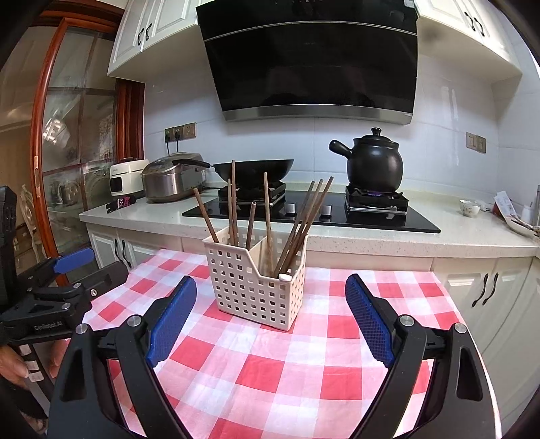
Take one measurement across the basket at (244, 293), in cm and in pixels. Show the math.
Physical span ≈ 15.9 cm
Edge pixels: (247, 319), (256, 229)
Span in the image = √((256 - 247)² + (319 - 229)²) = 90 px
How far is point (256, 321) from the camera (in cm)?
33.7
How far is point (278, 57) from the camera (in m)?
0.657
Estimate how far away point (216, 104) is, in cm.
101.4
